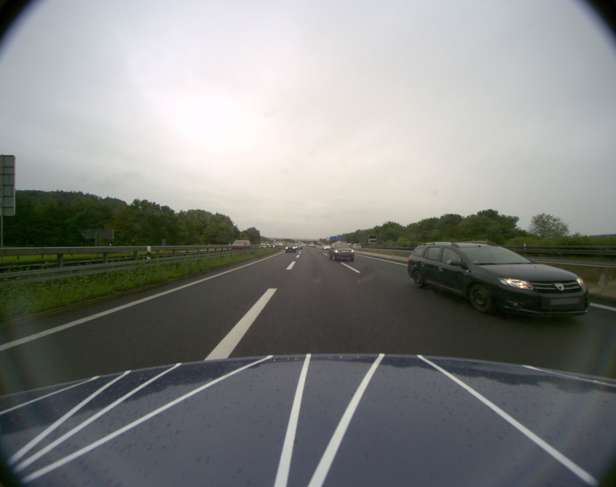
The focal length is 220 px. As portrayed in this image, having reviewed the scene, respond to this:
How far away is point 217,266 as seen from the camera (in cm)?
1469

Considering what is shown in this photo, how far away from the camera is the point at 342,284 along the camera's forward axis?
28.7ft

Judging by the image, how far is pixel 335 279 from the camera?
10.1 metres

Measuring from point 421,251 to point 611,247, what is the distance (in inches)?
851

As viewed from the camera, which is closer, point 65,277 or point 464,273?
point 464,273

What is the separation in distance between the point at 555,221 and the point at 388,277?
265 ft

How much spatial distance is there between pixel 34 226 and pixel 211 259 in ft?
355

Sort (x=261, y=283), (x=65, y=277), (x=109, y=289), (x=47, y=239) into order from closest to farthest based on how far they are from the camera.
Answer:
(x=65, y=277) → (x=109, y=289) → (x=261, y=283) → (x=47, y=239)

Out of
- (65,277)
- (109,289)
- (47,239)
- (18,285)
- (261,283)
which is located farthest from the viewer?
(47,239)

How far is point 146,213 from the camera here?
39398 millimetres

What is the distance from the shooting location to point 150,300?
7.00 m

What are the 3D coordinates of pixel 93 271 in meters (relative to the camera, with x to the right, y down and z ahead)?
(-6.86, 0.81, 6.87)

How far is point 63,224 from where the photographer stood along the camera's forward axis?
7803 centimetres

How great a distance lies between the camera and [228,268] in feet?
54.1

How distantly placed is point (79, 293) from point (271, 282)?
236 inches

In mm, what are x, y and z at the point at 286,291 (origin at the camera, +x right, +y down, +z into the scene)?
(-832, 1631, 7780)

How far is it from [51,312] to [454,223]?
9185cm

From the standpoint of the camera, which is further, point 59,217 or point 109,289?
point 59,217

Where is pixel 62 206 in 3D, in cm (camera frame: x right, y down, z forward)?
(-9020, -1430, 7914)

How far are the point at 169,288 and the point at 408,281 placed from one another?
371 inches

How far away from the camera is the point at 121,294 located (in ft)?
23.8

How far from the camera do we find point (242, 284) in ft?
31.0

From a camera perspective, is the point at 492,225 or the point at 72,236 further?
the point at 72,236
